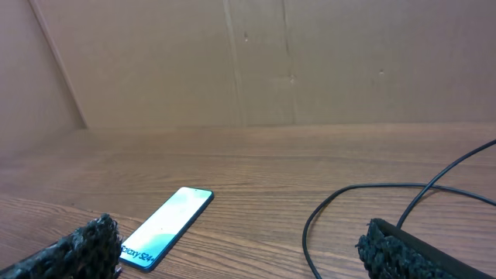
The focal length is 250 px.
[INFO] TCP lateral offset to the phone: 134 mm left.
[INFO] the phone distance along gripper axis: 184 mm.
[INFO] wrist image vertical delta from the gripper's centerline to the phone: 207 mm down.
